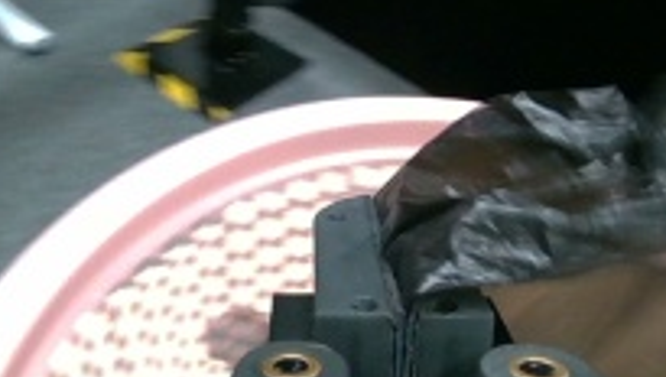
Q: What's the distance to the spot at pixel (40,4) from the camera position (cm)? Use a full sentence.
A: From the lens, the spot at pixel (40,4) is about 187.3 cm away.
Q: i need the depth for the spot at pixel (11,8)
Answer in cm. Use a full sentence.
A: The spot at pixel (11,8) has a depth from the camera of 176.4 cm.
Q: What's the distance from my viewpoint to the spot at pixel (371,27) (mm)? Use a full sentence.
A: The distance between the lens and the spot at pixel (371,27) is 1596 mm.
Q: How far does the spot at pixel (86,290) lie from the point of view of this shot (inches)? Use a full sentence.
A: Measured from the camera, the spot at pixel (86,290) is 7.1 in away.
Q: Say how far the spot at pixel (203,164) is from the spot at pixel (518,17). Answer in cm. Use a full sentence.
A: The spot at pixel (203,164) and the spot at pixel (518,17) sit about 121.2 cm from each other.
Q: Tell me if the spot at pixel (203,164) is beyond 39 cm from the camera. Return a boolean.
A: False
